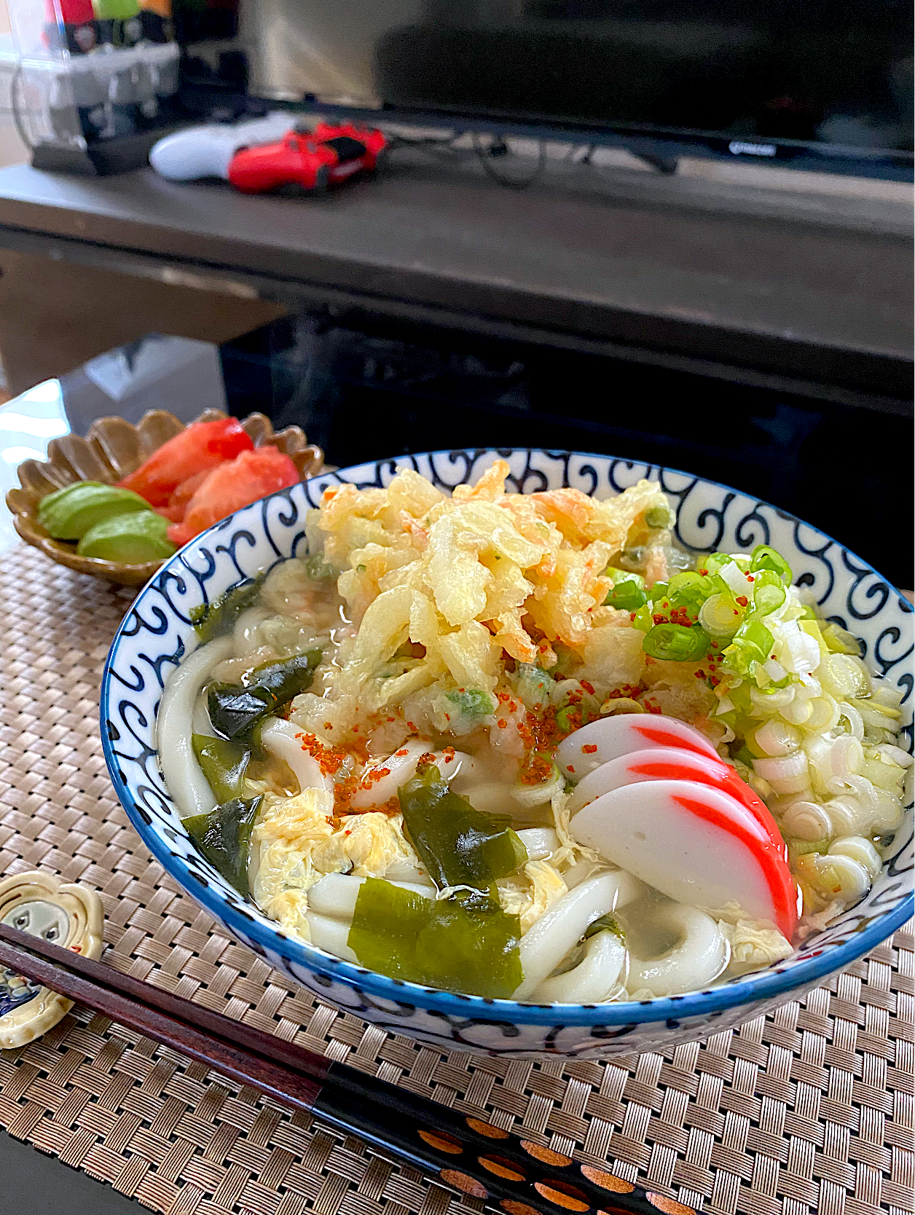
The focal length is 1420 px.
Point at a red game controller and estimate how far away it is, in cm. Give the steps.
Location: (307, 158)
Edge pixels: (227, 174), (387, 141)
Span in the image = sqrt((387 - 227)^2 + (174 - 141)^2) = 163 px
True span: about 14.7 cm
Depth = focal length * true span / span in the image = 1420 * 14.7 / 163 = 128.1 cm
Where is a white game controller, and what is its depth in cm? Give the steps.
Location: (214, 146)
Edge pixels: (152, 165), (294, 119)
Span in the image = sqrt((294 - 152)^2 + (165 - 119)^2) = 149 px
True span: about 13.8 cm
Depth = focal length * true span / span in the image = 1420 * 13.8 / 149 = 131.5 cm
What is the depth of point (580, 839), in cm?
64.1
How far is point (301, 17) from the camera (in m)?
1.25
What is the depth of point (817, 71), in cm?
107.7
